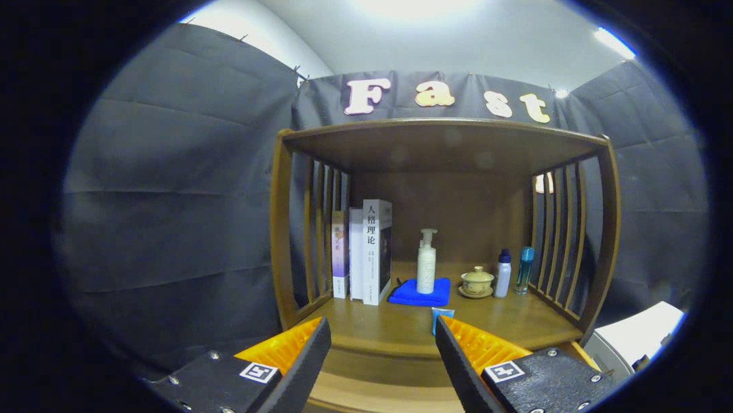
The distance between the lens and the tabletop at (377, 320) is 37.4cm.
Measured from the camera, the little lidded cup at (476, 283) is 43.9cm away.
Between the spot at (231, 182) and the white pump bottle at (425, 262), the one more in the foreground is the white pump bottle at (425, 262).
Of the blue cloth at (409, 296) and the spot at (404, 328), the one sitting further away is the blue cloth at (409, 296).
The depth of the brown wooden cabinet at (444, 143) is 33.4cm.
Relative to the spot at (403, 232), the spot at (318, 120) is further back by 56.5cm.
